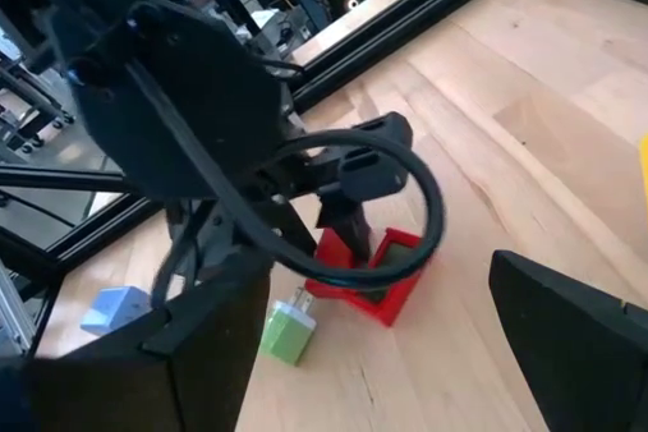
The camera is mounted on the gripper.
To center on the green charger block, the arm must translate left.
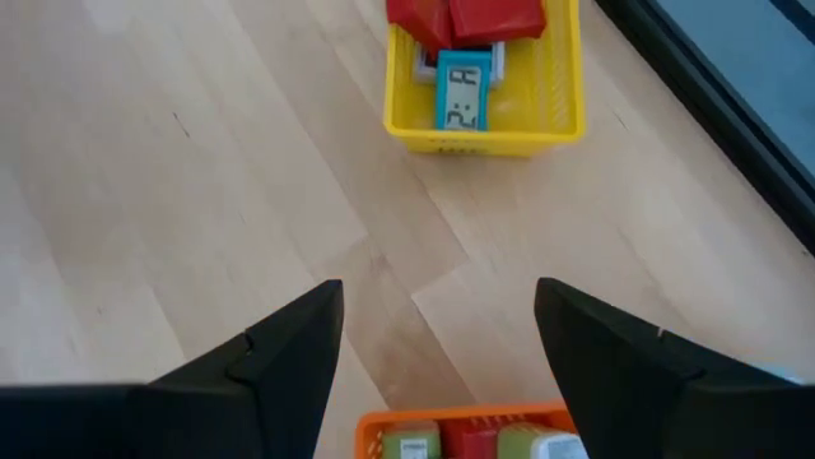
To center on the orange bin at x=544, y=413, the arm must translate right.
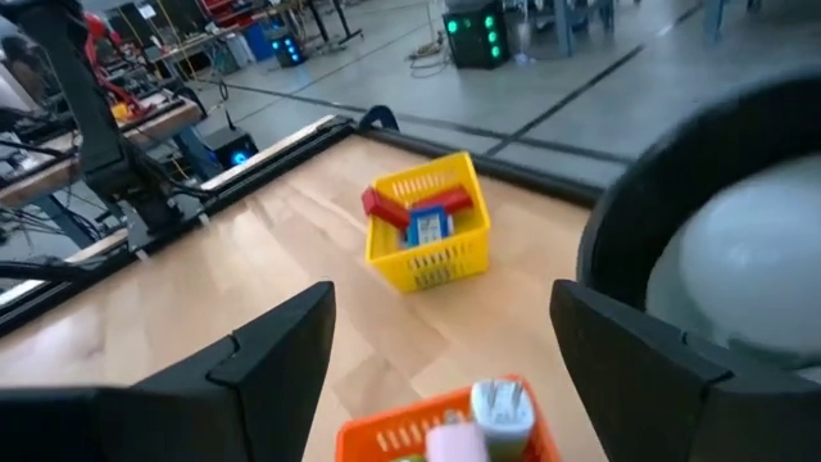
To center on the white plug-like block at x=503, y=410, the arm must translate right.
